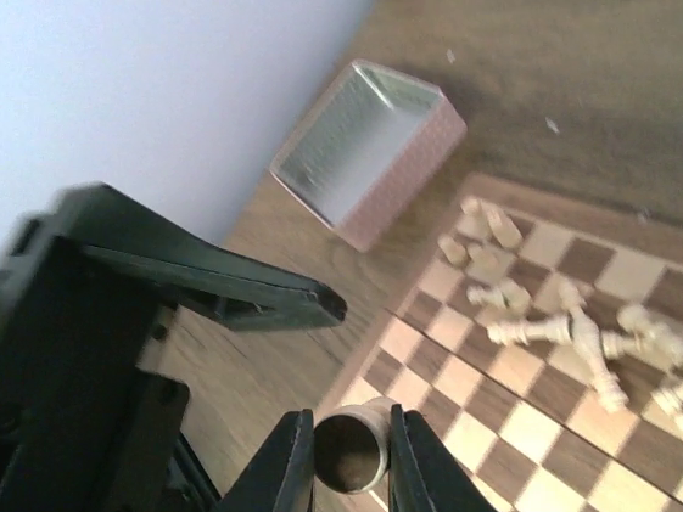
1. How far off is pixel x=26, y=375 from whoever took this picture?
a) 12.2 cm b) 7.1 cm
a) 12.2 cm
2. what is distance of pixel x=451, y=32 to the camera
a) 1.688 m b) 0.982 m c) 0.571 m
c) 0.571 m
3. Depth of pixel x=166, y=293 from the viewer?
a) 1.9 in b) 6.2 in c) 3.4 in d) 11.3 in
b) 6.2 in
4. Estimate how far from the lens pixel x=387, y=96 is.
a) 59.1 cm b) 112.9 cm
a) 59.1 cm
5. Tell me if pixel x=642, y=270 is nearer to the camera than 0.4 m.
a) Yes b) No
a) Yes
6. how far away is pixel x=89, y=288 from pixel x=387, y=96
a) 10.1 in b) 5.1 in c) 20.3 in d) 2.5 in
c) 20.3 in
